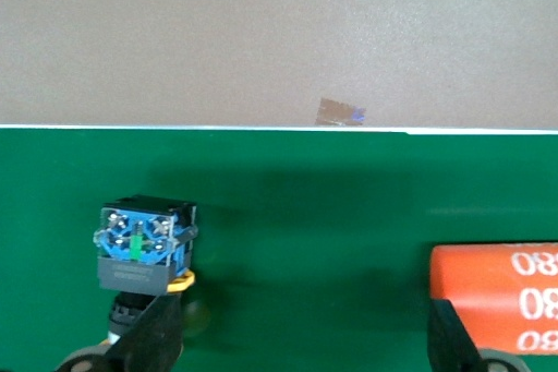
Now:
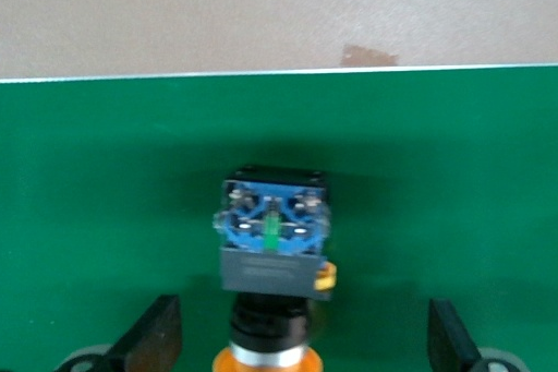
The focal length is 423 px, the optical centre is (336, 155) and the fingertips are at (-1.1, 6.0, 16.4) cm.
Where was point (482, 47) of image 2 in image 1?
[434, 104]
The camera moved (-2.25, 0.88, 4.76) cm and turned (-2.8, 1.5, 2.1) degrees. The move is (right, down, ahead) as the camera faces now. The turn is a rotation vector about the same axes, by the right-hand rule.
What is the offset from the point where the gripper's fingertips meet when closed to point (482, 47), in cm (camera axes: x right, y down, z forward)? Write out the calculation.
In image 1: (434, 104)
Lens distortion: small
Without the rotation = (434, 104) rotated by (2.8, -1.5, -2.1) degrees = (421, 80)
Disparity in x = 421 − 482 = -61 px
Pixels from centre = 421 − 336 = 85 px
Depth = (focal length × move right − pixels from centre × move ahead) ÷ disparity = (423 × (-2.25) − 85 × 4.76) ÷ (-61) = (-951.75 − 404.6) ÷ (-61) = -1356.35 ÷ (-61) = 22.2 cm
Right of the camera = (x − centre x) × depth ÷ focal length = (482 − 336) × 22.2 ÷ 423 = 7.7 cm
Down from the camera = (y − centre y) × depth ÷ focal length = (47 − 155) × 22.2 ÷ 423 = -5.7 cm
From the fingertips = (right, down, depth) − fingertips = (7.7, -5.7, 22.2) − (-1.1, 6.0, 16.4) = (8.8, -11.7, 5.8) cm
Would closing now pinch that exact spot? no
